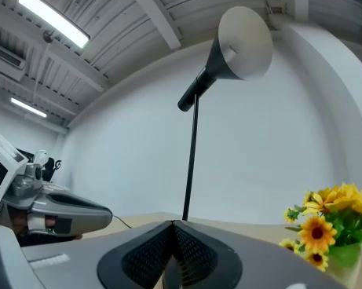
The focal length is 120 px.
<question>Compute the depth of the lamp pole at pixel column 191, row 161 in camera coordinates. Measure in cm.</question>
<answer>26.1 cm</answer>
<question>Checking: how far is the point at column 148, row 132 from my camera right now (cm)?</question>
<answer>122.1 cm</answer>
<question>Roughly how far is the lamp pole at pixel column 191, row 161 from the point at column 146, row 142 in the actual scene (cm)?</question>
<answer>100.0 cm</answer>
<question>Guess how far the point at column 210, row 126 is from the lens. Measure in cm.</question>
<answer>90.3 cm</answer>
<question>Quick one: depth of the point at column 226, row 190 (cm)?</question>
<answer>67.8 cm</answer>
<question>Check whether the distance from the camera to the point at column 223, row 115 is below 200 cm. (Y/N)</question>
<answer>Y</answer>
